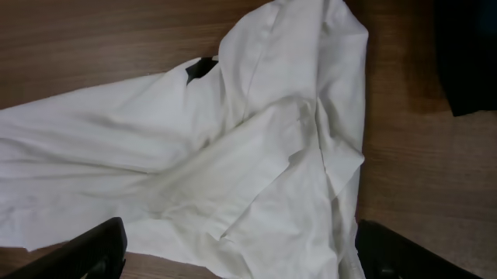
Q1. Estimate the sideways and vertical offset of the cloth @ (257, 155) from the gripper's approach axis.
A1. Right by 0.4 inches, down by 1.6 inches.

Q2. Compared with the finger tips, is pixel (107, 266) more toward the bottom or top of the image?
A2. Bottom.

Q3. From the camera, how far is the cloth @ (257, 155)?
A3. 9.2 inches.

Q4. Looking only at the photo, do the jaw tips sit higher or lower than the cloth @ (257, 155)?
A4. Lower.

